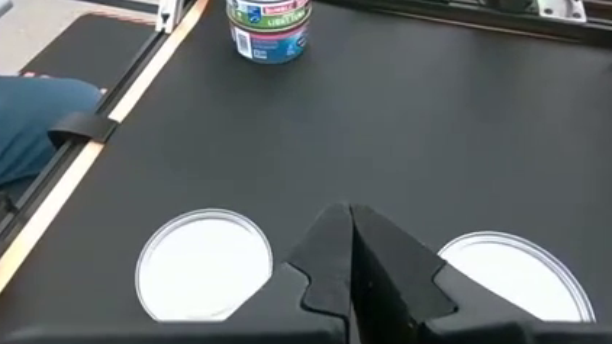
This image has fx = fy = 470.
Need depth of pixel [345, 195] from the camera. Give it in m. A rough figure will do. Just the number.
0.38
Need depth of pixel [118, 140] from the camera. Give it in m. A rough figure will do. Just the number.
0.41
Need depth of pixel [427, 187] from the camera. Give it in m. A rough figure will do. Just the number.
0.39
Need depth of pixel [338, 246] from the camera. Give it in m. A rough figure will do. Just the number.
0.08
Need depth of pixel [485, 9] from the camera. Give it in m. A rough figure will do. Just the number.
0.52
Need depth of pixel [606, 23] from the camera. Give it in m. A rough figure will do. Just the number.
0.51
